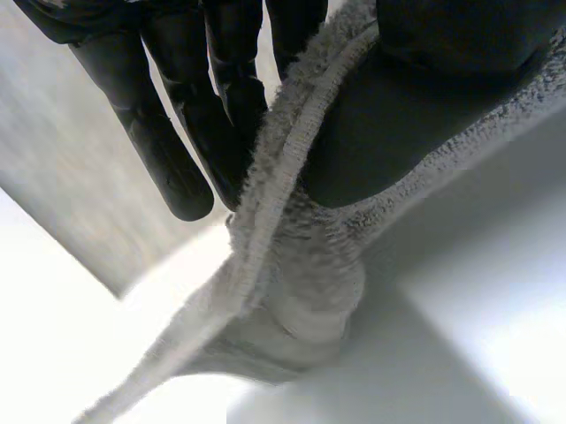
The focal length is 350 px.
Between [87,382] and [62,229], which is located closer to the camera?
[87,382]

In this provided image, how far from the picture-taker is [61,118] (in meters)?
0.52

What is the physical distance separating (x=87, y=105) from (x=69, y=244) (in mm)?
233

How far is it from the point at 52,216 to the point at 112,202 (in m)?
0.10

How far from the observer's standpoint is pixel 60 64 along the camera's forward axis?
50.0 centimetres

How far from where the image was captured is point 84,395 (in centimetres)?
39.8

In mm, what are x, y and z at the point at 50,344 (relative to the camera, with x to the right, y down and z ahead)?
(-293, 163, 432)

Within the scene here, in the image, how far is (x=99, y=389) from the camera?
1.249 ft

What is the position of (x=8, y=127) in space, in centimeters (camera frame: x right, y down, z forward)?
(-41.2, -13.1, 51.4)

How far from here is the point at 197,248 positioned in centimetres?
57.5

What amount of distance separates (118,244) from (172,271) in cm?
11.8

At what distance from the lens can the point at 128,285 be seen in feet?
2.03

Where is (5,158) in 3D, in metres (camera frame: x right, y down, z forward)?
(-0.426, -0.087, 0.526)

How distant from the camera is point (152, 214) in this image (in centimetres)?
59.2

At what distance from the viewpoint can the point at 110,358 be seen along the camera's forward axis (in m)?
0.43

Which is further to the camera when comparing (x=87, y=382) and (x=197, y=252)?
(x=197, y=252)

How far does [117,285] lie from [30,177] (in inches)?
8.84

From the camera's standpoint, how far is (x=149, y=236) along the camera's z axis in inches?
23.71

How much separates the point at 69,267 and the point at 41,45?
1.088 feet

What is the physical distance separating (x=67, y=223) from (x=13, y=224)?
0.07 metres
